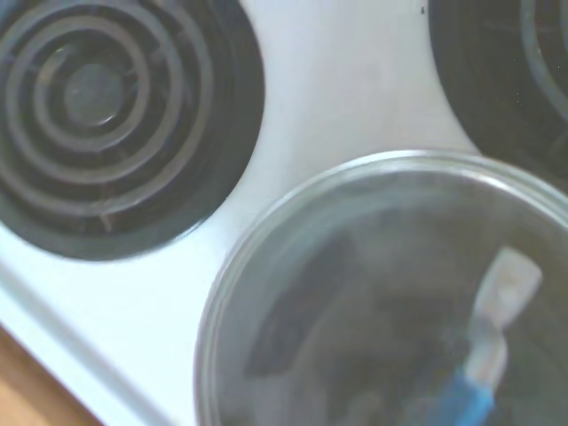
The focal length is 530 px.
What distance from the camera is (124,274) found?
12.13 inches

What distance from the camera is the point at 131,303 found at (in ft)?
1.006

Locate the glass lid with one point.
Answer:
(382, 293)

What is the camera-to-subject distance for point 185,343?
0.302m

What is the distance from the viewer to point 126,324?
1.005 feet
